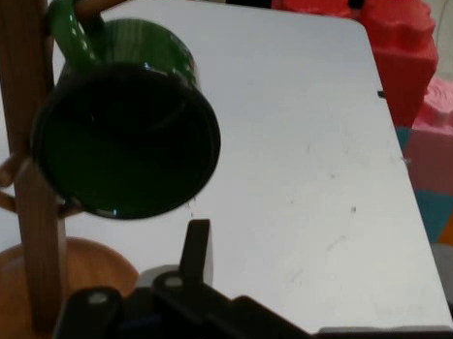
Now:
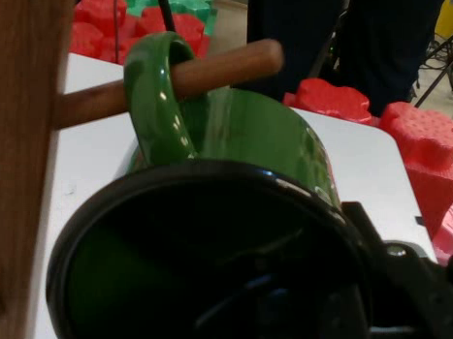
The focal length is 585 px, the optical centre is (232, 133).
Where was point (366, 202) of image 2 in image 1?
[335, 84]
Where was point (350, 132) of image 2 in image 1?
[324, 25]
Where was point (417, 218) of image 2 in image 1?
[379, 92]
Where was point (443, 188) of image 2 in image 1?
[420, 67]
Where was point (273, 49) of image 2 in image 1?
out of view
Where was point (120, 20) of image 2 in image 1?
out of view
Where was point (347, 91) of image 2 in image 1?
out of view
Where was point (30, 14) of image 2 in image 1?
out of view
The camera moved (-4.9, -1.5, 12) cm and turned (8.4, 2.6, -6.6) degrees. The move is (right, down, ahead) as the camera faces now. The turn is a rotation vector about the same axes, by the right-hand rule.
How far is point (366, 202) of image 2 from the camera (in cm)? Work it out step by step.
Match in image 1: (335, 84)
Lens distortion: small
With the camera's turn undone = (335, 84) rotated by (-8.4, -2.6, 6.6) degrees = (308, 180)
Shift in x = 308 - 366 = -58 px
Pixels from centre = 308 - 232 = 76 px
Depth = (focal length × move right - pixels from centre × move ahead) / shift = (585 × (-4.9) - 76 × 12) / (-58) = (-2866.5 - 912) / (-58) = -3778.5 / (-58) = 65.1 cm
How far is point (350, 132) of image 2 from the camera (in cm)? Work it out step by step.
Match in image 1: (324, 25)
Lens distortion: small
With the camera's turn undone = (324, 25) rotated by (-8.4, -2.6, 6.6) degrees = (302, 122)
Shift in x = 302 - 350 = -48 px
Pixels from centre = 302 - 232 = 70 px
Depth = (focal length × move right - pixels from centre × move ahead) / shift = (585 × (-4.9) - 70 × 12) / (-48) = (-2866.5 - 840) / (-48) = -3706.5 / (-48) = 77.2 cm
